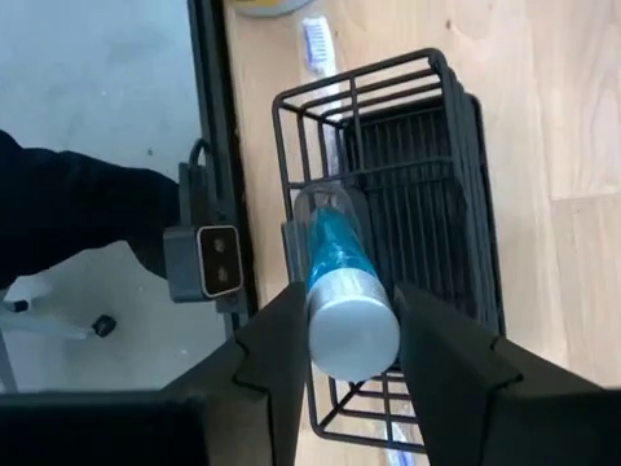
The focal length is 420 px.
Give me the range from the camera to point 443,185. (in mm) around 245 millimetres
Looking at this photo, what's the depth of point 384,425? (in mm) around 266 millimetres
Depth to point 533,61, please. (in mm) around 232 millimetres
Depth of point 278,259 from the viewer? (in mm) around 284 millimetres
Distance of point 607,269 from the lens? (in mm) around 226 millimetres
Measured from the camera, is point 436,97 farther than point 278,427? yes
